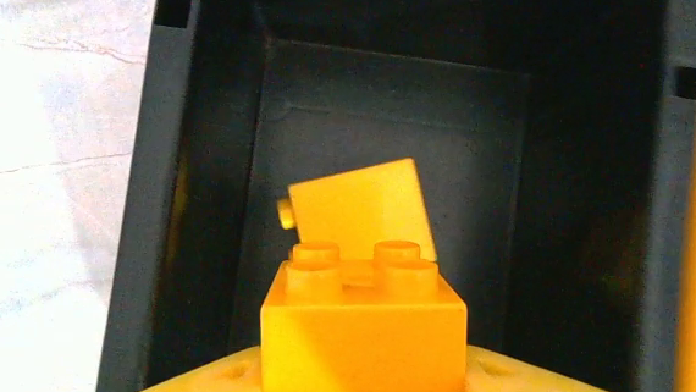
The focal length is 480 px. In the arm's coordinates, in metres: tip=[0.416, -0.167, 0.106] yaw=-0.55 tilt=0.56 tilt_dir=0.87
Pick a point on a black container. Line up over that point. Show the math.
Black container: at (160, 204)
Going straight down, the gripper lands at: (363, 373)
Offset right in the picture ≈ -0.040 m
Offset up in the picture ≈ 0.033 m
Picture right, in the arm's axes = (cos(yaw), sin(yaw)) = (cos(-0.55), sin(-0.55)) = (0.853, -0.523)
Picture up, in the arm's axes = (-sin(yaw), cos(yaw)) = (0.523, 0.853)
Move = offset right × picture right + offset up × picture up = -0.040 × (0.853, -0.523) + 0.033 × (0.523, 0.853) = (-0.017, 0.049) m
Goal = tip + move = (0.416, -0.167) + (-0.017, 0.049) = (0.399, -0.118) m
Distance to move = √((-0.017)² + 0.049²) = 0.052 m
Lined up before moving (within 0.02 m)? 0.052 ≥ 0.02, so no
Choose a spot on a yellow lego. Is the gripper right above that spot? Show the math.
Yellow lego: at (363, 376)
Going straight down, the gripper lands at: (363, 373)
Offset right in the picture ≈ -0.002 m
Offset up in the picture ≈ 0.005 m
Picture right, in the arm's axes = (cos(yaw), sin(yaw)) = (cos(-0.55), sin(-0.55)) = (0.853, -0.523)
Picture up, in the arm's axes = (-sin(yaw), cos(yaw)) = (0.523, 0.853)
Move = offset right × picture right + offset up × picture up = -0.002 × (0.853, -0.523) + 0.005 × (0.523, 0.853) = (0.001, 0.005) m
Goal = tip + move = (0.416, -0.167) + (0.001, 0.005) = (0.417, -0.162) m
Distance to move = √(0.001² + 0.005²) = 0.005 m
Lined up (within 0.02 m)? 0.005 < 0.02, so yes
